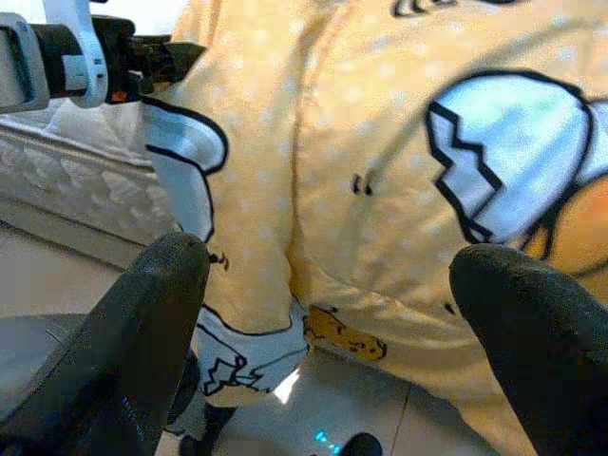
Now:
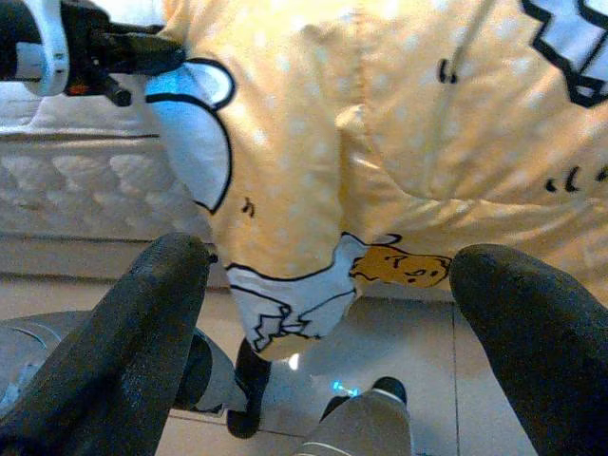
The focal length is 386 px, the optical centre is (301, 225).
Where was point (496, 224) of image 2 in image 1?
[410, 326]
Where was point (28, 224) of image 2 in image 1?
[44, 201]
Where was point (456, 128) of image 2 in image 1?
[370, 233]
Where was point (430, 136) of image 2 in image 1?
[345, 234]
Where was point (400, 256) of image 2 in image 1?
[340, 325]
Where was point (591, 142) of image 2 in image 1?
hidden
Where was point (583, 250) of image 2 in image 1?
[491, 375]
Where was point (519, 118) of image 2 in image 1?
[421, 241]
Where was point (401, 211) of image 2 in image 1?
[324, 288]
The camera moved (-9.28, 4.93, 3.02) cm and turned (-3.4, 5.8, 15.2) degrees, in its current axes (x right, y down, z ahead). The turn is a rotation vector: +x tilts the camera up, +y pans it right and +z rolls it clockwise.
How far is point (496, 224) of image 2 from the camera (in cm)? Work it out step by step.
In image 1: (410, 326)
Lens distortion: small
Corrected for the turn = (410, 326) rotated by (3.4, -5.8, -15.2) degrees = (387, 274)
Parallax in x = 387 − 496 = -109 px
Pixels from centre = 387 − 301 = 86 px
Depth = (focal length × move right − pixels from centre × move ahead) ÷ parallax = (386 × (-9.28) − 86 × 3.02) ÷ (-109) = (-3582.08 − 259.72) ÷ (-109) = -3841.8 ÷ (-109) = 35.2 cm
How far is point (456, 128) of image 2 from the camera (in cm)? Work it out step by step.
In image 1: (370, 233)
Lens distortion: small
Corrected for the turn = (370, 233) rotated by (3.4, -5.8, -15.2) degrees = (327, 197)
Parallax in x = 327 − 456 = -129 px
Pixels from centre = 327 − 301 = 26 px
Depth = (focal length × move right − pixels from centre × move ahead) ÷ parallax = (386 × (-9.28) − 26 × 3.02) ÷ (-129) = (-3582.08 − 78.52) ÷ (-129) = -3660.6 ÷ (-129) = 28.4 cm
